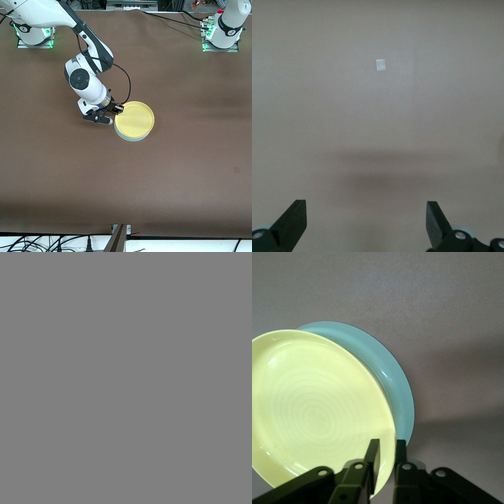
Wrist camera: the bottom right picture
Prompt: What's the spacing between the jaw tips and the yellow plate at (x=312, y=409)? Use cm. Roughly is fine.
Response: It measures 9 centimetres.

